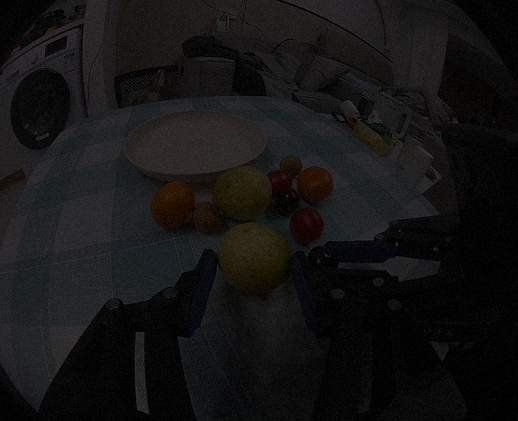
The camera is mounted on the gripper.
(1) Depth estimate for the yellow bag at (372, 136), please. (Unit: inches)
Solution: 22.9 inches
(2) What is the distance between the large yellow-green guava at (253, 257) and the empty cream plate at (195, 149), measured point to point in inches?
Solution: 8.0 inches
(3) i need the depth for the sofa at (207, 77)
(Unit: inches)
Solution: 32.3 inches
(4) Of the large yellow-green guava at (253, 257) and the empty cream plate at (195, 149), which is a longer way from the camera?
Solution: the empty cream plate
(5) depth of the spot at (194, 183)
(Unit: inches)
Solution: 8.4 inches
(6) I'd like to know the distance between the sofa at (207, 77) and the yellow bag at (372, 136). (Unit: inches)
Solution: 31.1 inches
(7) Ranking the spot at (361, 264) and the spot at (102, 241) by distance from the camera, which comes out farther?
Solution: the spot at (361, 264)
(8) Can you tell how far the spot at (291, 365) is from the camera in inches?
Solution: 3.9 inches
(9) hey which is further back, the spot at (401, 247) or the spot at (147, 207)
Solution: the spot at (147, 207)
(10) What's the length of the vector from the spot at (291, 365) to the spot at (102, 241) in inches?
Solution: 7.3 inches
